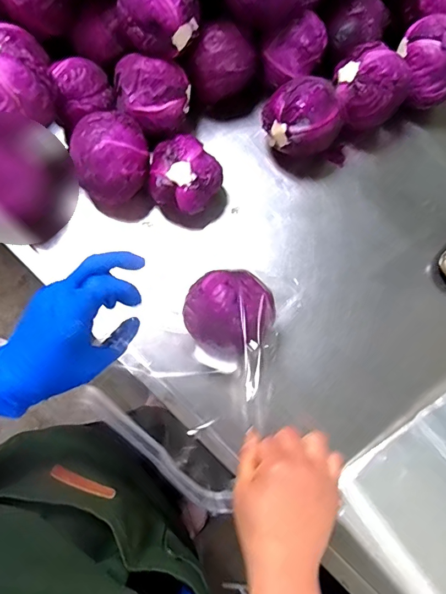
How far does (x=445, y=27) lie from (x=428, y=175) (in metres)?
0.199

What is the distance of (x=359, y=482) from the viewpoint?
55.8cm

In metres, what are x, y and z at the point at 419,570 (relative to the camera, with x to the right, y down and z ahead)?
(0.249, 0.346, 0.539)

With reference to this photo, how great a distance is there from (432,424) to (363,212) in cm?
31.6

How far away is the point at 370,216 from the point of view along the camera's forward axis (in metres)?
0.648

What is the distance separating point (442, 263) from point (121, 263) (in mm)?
482

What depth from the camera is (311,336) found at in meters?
0.616

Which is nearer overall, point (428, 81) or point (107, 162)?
point (107, 162)

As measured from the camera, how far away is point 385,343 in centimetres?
61.3

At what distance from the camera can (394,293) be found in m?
0.628

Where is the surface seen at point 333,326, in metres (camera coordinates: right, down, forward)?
(0.161, 0.044, 0.620)

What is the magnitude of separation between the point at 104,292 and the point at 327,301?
0.390 metres

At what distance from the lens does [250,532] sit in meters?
0.339

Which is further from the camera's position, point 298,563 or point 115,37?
point 115,37

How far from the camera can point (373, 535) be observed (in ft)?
1.771

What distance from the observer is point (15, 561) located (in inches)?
9.38

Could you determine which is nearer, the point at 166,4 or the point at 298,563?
the point at 298,563

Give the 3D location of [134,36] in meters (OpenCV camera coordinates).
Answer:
(-0.117, -0.344, 0.561)

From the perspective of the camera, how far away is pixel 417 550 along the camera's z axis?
546 millimetres

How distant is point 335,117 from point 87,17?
37.4 centimetres

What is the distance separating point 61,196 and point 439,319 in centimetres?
59.2

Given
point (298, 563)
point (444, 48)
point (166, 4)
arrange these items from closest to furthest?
point (298, 563), point (166, 4), point (444, 48)

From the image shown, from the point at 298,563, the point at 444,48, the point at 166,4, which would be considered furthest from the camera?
the point at 444,48
